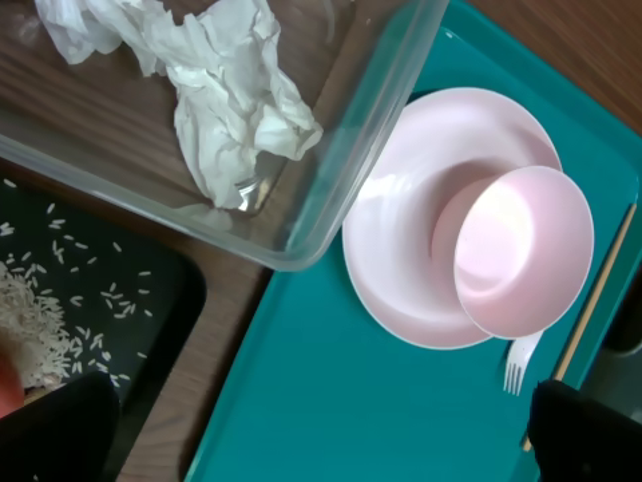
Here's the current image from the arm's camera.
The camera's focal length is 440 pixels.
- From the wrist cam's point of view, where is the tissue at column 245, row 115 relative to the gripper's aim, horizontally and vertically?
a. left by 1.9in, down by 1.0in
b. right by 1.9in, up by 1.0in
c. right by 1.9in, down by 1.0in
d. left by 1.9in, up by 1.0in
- d
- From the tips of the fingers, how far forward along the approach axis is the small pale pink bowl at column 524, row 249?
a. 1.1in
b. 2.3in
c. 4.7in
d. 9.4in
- d
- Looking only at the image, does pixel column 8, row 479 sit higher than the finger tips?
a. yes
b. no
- b
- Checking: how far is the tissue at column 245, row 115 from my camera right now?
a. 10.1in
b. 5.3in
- a
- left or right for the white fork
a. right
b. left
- a
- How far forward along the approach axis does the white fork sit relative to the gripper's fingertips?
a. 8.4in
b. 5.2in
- a
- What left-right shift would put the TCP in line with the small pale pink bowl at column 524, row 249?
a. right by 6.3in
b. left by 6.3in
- a
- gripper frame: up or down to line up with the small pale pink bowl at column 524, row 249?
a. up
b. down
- b
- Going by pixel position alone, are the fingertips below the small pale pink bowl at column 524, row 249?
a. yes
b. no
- a
